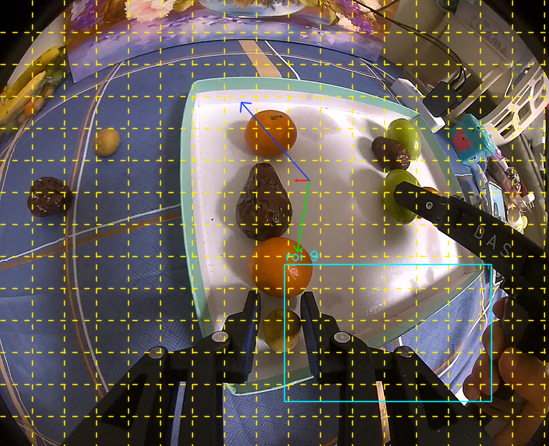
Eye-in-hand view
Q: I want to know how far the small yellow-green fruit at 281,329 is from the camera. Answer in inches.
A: Around 4.3 inches.
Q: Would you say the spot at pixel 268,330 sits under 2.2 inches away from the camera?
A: No.
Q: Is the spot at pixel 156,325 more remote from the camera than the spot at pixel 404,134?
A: No.
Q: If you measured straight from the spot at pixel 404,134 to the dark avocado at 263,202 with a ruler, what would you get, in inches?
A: roughly 6.9 inches
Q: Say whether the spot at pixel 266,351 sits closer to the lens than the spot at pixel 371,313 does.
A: Yes.
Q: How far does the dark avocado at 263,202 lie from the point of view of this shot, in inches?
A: Depth: 4.6 inches.
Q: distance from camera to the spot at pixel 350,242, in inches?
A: 6.1 inches.
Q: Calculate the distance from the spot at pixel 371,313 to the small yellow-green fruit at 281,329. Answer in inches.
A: Estimated: 3.1 inches.
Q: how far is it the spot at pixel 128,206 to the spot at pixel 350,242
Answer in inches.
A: I get 6.7 inches.
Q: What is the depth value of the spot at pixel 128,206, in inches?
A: 4.9 inches from the camera.
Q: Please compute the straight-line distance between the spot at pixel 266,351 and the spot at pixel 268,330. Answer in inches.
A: The distance is about 0.8 inches.
